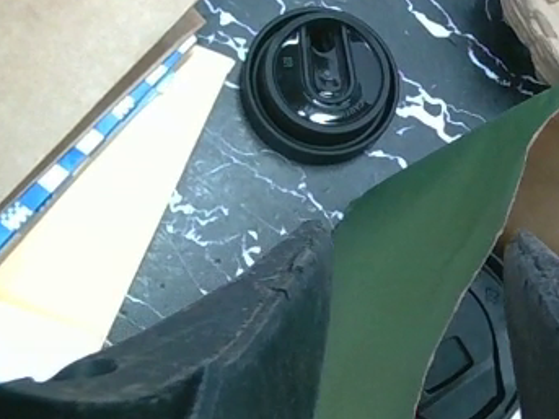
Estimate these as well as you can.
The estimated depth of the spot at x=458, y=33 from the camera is 435 millimeters.
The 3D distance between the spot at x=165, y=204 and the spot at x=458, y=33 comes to 208 millimeters.
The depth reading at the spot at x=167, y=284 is 389 millimeters.
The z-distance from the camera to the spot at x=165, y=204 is 391 millimeters.
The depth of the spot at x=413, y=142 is 421 millimeters.
